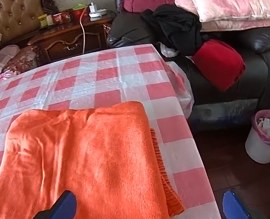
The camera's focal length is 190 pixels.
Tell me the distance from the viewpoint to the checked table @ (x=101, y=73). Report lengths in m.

Its depth is about 0.488 m.

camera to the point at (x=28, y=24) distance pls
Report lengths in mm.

Its depth is about 1297 mm.

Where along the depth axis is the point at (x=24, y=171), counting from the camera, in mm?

Roughly 256 mm.

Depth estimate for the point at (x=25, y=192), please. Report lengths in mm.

About 232 mm from the camera.

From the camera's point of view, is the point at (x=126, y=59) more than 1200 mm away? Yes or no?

no

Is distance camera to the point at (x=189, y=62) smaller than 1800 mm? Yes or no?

yes

